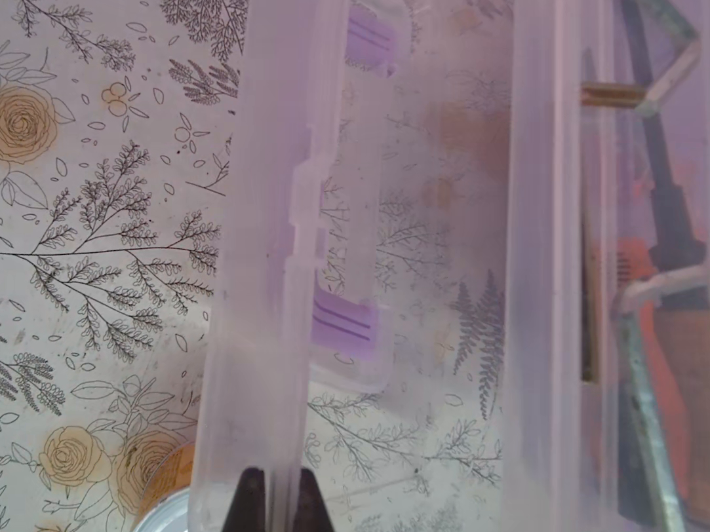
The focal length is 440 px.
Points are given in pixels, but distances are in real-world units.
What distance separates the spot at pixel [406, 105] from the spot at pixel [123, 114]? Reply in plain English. The vector from the spot at pixel [406, 105] to the spot at pixel [123, 114] has a length of 163 millimeters.
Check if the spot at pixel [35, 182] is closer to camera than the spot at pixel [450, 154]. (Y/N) Y
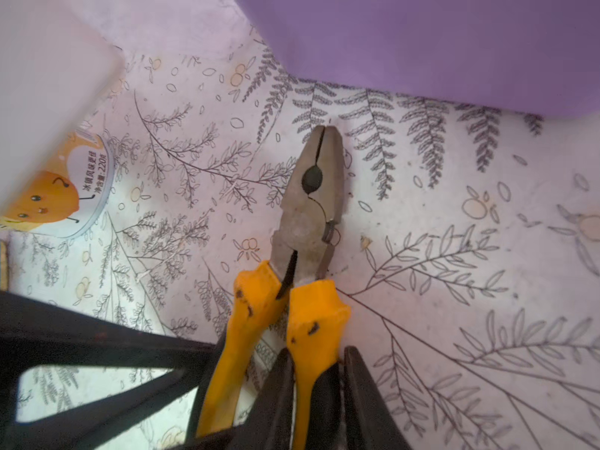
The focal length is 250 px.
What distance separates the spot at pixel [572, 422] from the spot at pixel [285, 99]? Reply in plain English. The vector from the spot at pixel [572, 422] to the spot at pixel [285, 99] has a length of 159 millimeters.
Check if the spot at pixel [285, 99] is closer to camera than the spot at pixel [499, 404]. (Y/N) N
